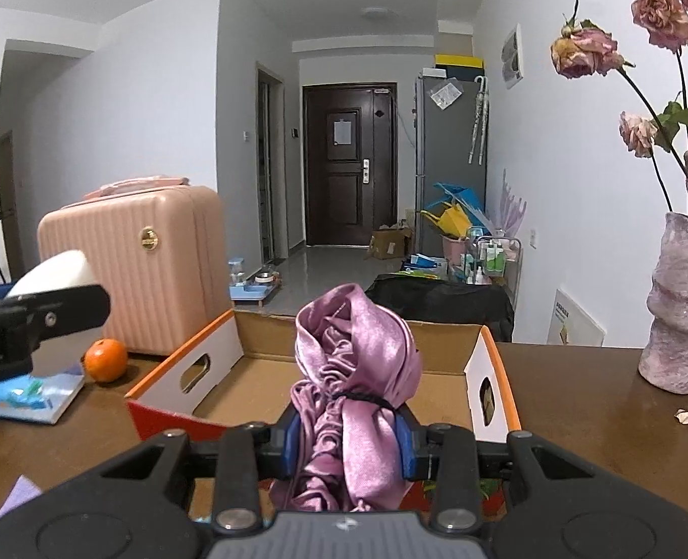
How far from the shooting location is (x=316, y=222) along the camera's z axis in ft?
15.698

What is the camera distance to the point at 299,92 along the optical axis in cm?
432.6

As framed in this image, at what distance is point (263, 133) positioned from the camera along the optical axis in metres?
3.538

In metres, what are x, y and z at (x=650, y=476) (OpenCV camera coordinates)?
(0.301, 0.180, 0.233)

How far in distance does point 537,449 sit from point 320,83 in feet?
15.970

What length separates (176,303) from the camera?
0.447 metres

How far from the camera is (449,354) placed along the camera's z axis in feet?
1.435

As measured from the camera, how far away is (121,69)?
2.375 metres

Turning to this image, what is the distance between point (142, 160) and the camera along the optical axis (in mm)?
2584

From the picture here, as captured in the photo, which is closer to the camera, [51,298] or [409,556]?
[409,556]

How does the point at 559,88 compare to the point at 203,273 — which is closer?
the point at 203,273

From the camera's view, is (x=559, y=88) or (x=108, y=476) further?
(x=559, y=88)

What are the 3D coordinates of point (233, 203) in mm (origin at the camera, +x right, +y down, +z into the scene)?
(-891, -632, 2925)

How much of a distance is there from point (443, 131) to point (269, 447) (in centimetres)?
293.8

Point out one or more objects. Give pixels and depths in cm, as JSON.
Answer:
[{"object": "bunched purple satin cloth", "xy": [355, 375], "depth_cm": 12.1}]

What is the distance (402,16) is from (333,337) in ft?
13.555

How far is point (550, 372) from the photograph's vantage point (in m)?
0.437

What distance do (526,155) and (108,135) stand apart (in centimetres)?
309.2
